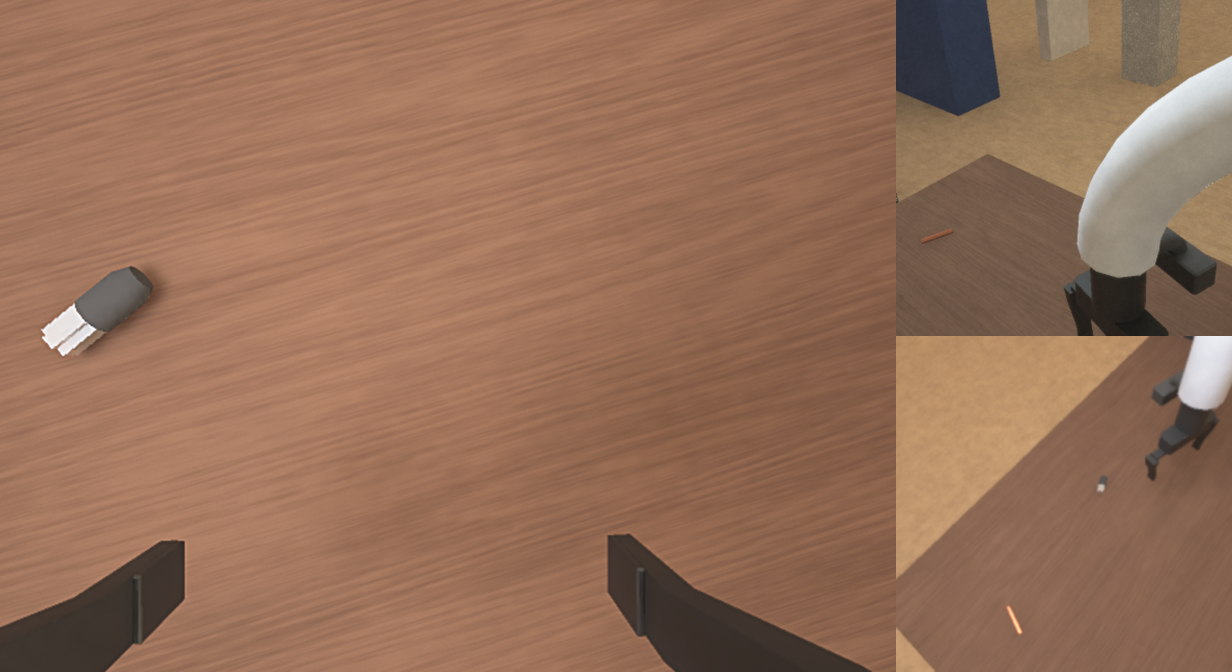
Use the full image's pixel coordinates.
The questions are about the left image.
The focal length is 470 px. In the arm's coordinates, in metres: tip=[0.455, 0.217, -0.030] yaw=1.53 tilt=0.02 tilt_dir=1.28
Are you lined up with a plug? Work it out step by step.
Plug: pixel (97, 311)
Where the gripper would land: (407, 486)
Error right in the picture ≈ -0.105 m
Error up in the picture ≈ 0.066 m
Picture right, in the arm's axes = (cos(yaw), sin(yaw)) = (cos(1.53), sin(1.53)) = (0.041, 0.999)
Picture up, in the arm's axes = (-sin(yaw), cos(yaw)) = (-0.999, 0.041)
Move = error right × picture right + error up × picture up = -0.105 × (0.041, 0.999) + 0.066 × (-0.999, 0.041) = (-0.070, -0.102) m
New position = tip + move = (0.455, 0.217) + (-0.070, -0.102) = (0.385, 0.115) m
Length of the move = √((-0.070)² + (-0.102)²) = 0.124 m
Lined up (within 0.02 m)? 0.124 ≥ 0.02, so no
